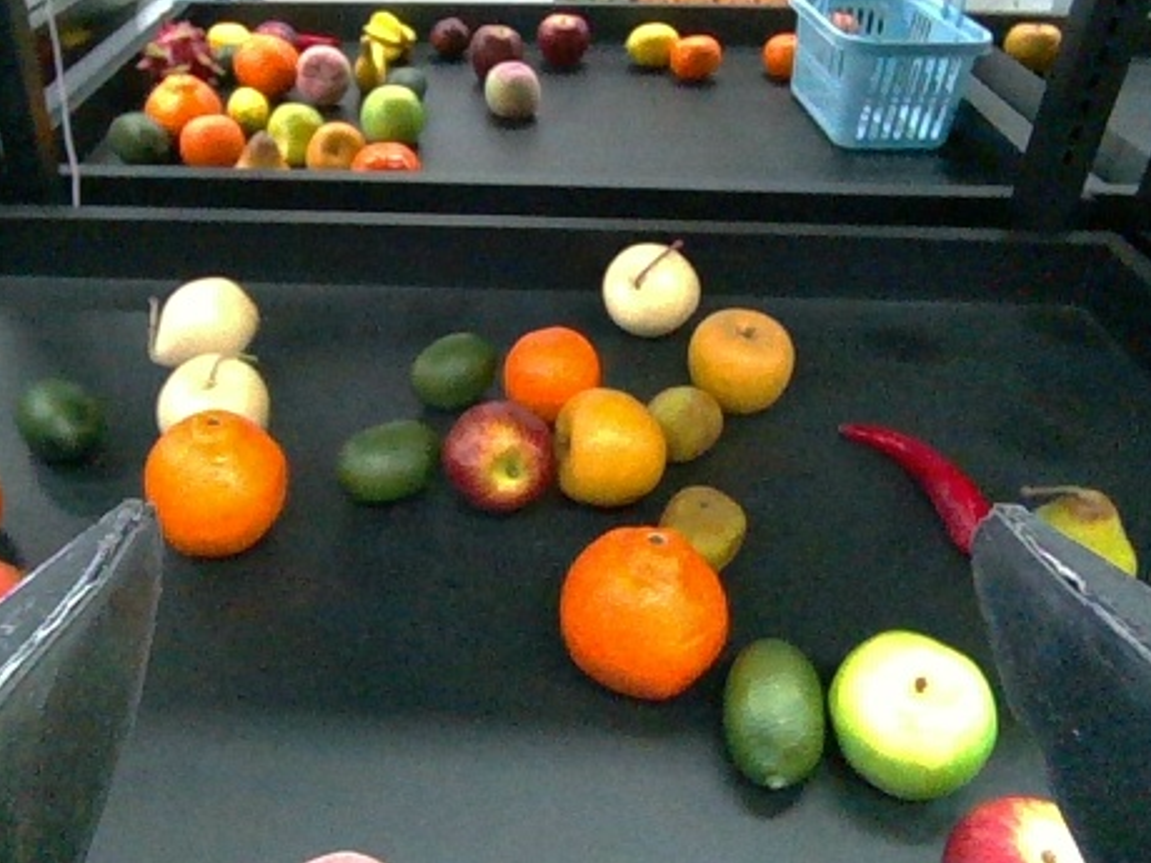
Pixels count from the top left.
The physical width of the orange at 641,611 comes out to 10 centimetres.
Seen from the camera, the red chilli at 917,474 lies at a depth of 75 centimetres.
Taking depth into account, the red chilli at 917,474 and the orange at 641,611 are 31 centimetres apart.
